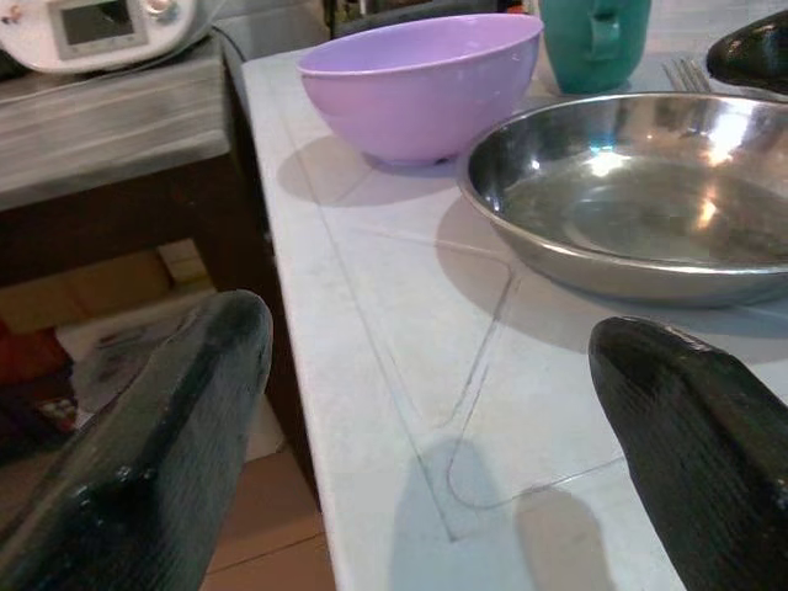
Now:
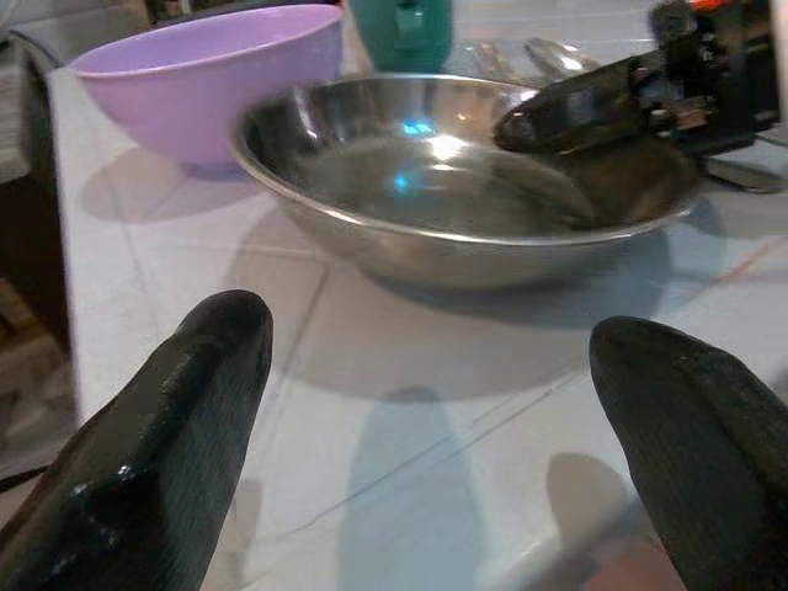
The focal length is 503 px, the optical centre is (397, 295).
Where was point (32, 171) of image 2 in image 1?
[231, 150]
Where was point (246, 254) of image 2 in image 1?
[435, 247]
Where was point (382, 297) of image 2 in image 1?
[570, 304]
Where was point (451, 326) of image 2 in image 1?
hidden
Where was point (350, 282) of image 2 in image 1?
[537, 285]
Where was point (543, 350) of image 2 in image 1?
hidden
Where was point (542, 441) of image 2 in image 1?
hidden
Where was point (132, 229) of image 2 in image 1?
[326, 211]
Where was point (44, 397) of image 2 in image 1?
hidden
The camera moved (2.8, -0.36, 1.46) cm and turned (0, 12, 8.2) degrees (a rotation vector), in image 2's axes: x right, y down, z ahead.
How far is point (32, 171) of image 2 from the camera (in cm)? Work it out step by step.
Same point in image 1: (231, 150)
Lens distortion: small
Corrected for the turn = (231, 150) rotated by (0, -12, -8.2) degrees = (82, 171)
Disparity in x = 82 − 32 = 50 px
Pixels from centre = 82 − 397 = -315 px
Depth = (focal length × move right − pixels from centre × move ahead) / disparity = (503 × 2.8 − (-315) × 1.46) / 50 = (1408.4 − (-459.9)) / 50 = 1868.3 / 50 = 37.4 cm
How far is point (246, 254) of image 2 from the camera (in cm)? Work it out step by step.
Same point in image 1: (435, 247)
Lens distortion: small
Corrected for the turn = (435, 247) rotated by (0, -12, -8.2) degrees = (322, 249)
Disparity in x = 322 − 246 = 76 px
Pixels from centre = 322 − 397 = -75 px
Depth = (focal length × move right − pixels from centre × move ahead) / disparity = (503 × 2.8 − (-75) × 1.46) / 76 = (1408.4 − (-109.5)) / 76 = 1517.9 / 76 = 20.0 cm
